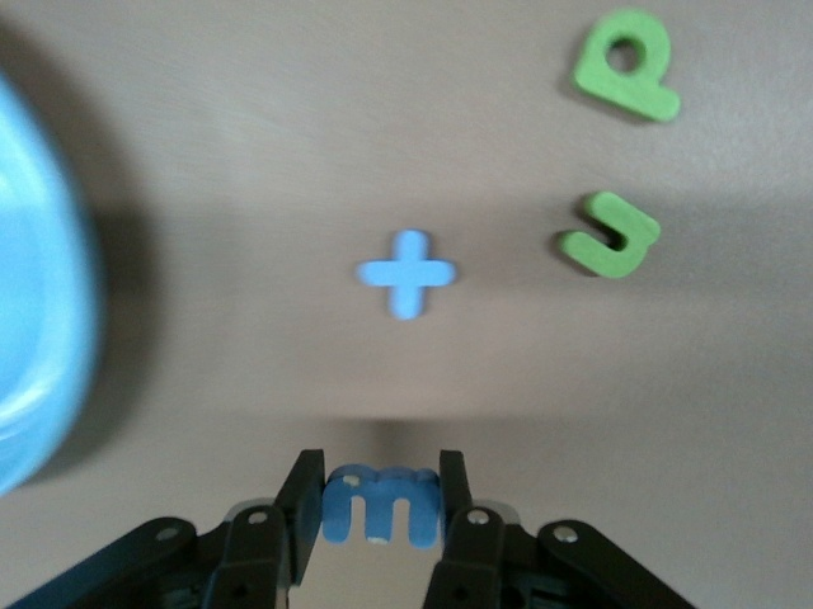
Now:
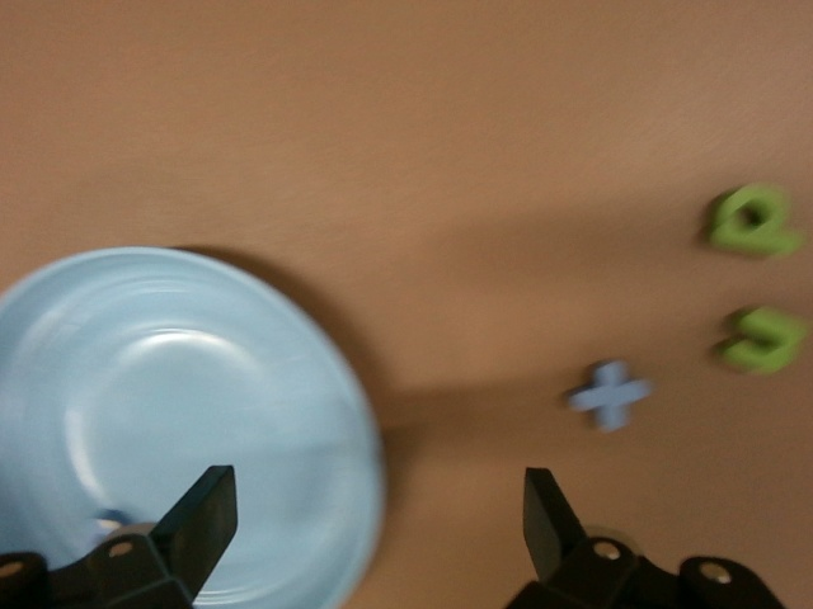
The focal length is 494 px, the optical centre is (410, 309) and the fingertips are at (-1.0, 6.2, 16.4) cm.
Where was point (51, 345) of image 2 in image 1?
out of view
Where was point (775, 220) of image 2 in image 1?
[651, 70]
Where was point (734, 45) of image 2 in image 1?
out of view
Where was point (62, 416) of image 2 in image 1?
out of view
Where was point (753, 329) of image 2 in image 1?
[596, 220]
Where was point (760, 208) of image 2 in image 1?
[634, 49]
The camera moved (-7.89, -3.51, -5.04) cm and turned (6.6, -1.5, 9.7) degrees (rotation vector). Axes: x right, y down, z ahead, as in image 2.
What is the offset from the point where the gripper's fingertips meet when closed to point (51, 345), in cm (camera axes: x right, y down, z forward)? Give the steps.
Same point in image 1: out of view, so can't triangulate
Depth by eye: about 22.8 cm
Right of the camera: about -16.8 cm
Down from the camera: about 1.7 cm
Offset = (right, down, depth) - fingertips = (-16.8, 1.7, 22.8) - (-1.0, 6.2, 16.4) = (-15.8, -4.5, 6.4) cm
Between the fingers? no
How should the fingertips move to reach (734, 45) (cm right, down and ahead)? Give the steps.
Same point in image 1: out of view, so can't triangulate
Depth by eye: about 19.5 cm
Right of the camera: about 12.9 cm
Down from the camera: about -10.6 cm
Offset = (right, down, depth) - fingertips = (12.9, -10.6, 19.5) - (-1.0, 6.2, 16.4) = (13.9, -16.8, 3.1) cm
Between the fingers? no
